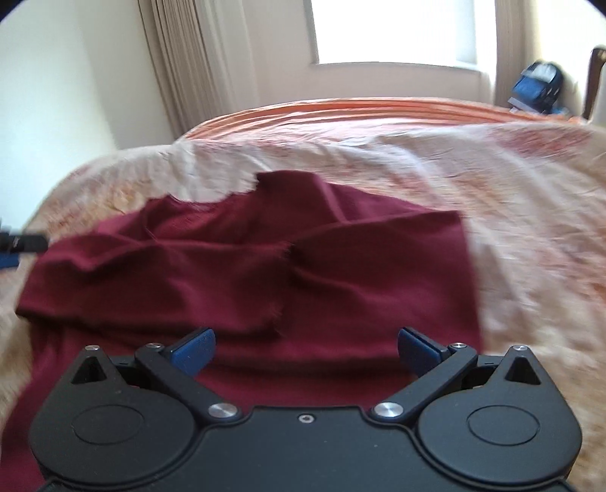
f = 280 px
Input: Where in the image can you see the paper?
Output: Paper not found.
